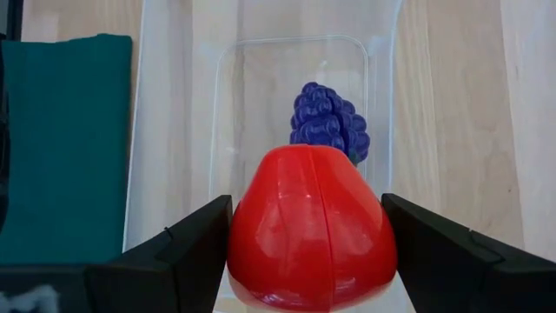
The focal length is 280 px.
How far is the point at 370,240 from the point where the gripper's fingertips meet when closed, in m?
0.039

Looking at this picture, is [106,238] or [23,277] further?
[106,238]

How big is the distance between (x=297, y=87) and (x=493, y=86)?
13.1 cm

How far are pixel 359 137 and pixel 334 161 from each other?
0.268ft

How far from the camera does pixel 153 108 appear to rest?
0.236 m

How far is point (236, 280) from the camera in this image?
0.073 metres

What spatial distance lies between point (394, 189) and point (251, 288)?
15.1 cm

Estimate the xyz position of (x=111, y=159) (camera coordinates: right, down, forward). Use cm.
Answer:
(-13.9, 0.1, 23.3)

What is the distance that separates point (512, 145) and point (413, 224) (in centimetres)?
15.1

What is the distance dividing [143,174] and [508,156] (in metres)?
0.265

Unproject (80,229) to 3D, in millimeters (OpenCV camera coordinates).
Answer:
(-162, 58, 227)

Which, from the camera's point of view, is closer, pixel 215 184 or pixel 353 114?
pixel 353 114

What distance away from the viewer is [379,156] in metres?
0.196

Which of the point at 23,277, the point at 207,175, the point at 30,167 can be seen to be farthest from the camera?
the point at 30,167

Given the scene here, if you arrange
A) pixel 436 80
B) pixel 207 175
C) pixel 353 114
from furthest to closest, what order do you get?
pixel 207 175, pixel 436 80, pixel 353 114

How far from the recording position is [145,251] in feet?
0.205

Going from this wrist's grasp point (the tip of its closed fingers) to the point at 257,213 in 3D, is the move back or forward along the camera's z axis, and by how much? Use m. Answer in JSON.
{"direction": "back", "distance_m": 0.033}

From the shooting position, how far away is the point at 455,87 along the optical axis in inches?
7.49

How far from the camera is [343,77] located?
206 millimetres

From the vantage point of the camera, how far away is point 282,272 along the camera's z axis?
0.217 ft

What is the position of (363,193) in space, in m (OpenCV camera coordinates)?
(0.024, 0.010, 0.081)

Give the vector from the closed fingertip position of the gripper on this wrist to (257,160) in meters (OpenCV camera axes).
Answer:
(-0.027, -0.017, 0.104)

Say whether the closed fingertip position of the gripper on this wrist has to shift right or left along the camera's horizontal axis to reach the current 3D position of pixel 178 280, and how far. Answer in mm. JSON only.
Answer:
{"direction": "left", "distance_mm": 33}

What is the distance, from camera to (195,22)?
23.5 centimetres

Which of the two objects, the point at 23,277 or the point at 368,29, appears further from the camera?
the point at 368,29

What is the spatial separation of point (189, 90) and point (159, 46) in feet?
0.166

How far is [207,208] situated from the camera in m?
0.091
